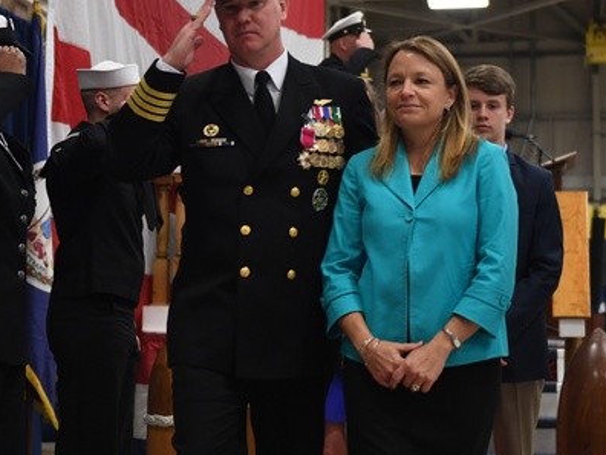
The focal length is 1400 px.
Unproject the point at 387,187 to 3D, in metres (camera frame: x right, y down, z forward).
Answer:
(0.18, -0.09, 3.01)

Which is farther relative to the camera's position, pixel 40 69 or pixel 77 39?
pixel 40 69

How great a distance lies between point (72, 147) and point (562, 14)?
69.4 feet

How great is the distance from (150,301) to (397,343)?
343cm

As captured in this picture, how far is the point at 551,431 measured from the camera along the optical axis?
9197 millimetres

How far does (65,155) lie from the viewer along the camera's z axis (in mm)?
3905

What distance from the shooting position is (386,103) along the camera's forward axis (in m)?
3.13

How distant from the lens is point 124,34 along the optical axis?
4.48m

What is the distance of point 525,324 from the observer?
3.93m

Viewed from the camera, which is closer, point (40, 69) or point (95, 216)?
point (95, 216)

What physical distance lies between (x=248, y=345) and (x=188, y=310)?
163 mm

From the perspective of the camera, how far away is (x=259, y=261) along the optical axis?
9.71ft

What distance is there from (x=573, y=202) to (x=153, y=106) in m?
5.05

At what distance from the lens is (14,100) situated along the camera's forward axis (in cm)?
341

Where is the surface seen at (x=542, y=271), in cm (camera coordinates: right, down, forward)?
(67, 12, 400)

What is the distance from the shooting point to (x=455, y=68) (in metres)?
3.08

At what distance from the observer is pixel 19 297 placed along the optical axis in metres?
3.49

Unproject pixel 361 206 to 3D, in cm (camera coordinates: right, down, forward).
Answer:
(13, -5, 301)

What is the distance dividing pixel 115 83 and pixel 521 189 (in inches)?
49.2

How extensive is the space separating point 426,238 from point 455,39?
23.2 meters
